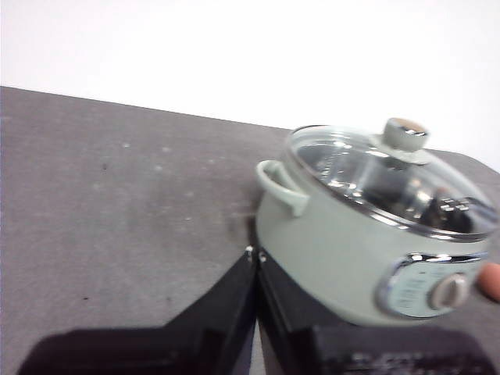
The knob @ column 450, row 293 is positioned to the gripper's right.
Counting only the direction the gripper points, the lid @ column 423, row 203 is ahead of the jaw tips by 28.1 centimeters.
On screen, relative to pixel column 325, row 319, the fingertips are higher.
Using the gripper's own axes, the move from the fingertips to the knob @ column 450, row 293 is 17.7 centimeters right, 13.1 centimeters down and 15.5 centimeters forward.
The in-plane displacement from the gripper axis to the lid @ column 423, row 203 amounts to 20.2 centimeters right and 9.6 centimeters down.
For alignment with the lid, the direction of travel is right.
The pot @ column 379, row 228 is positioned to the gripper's right.
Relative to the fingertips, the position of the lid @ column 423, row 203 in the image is higher.
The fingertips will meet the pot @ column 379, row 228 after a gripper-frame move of 10.5 centimeters right, 6.7 centimeters down and 15.7 centimeters forward.
